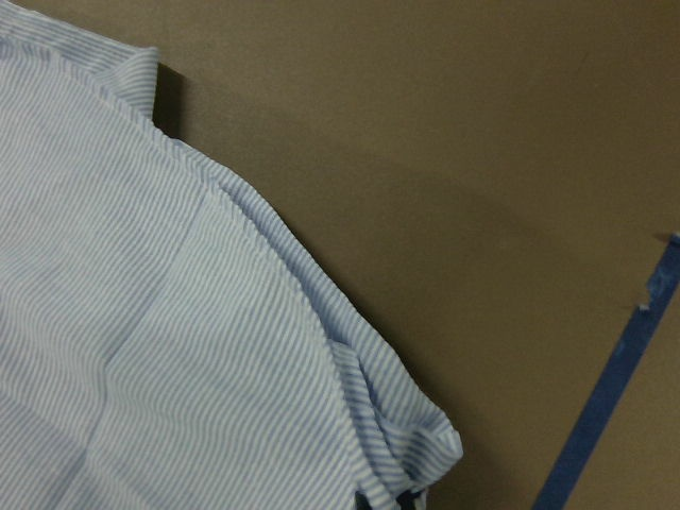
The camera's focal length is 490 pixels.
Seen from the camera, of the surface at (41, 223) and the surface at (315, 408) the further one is the surface at (41, 223).
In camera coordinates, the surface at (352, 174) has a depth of 21 centimeters.
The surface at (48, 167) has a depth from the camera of 22 centimeters.
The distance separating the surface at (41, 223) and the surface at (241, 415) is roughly 12 centimeters.
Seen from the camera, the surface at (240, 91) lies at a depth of 22 centimeters.
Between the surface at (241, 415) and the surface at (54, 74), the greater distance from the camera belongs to the surface at (54, 74).
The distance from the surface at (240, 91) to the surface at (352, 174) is 6 centimeters.
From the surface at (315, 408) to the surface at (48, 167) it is 16 centimeters.
